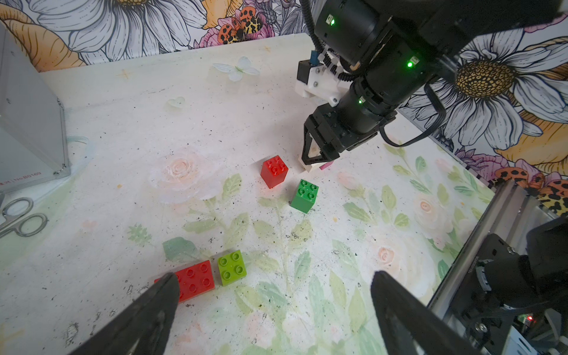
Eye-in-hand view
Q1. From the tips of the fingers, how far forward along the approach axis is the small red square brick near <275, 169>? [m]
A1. 0.228

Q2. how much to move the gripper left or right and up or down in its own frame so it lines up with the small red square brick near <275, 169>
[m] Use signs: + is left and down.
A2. (+0.004, +0.055)

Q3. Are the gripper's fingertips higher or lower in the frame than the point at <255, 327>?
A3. Higher.

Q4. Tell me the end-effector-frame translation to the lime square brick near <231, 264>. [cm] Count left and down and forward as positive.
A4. (+5.9, +12.5, +11.4)

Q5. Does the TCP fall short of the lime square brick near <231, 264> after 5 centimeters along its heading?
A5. Yes.

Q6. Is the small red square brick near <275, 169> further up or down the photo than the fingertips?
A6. Up.

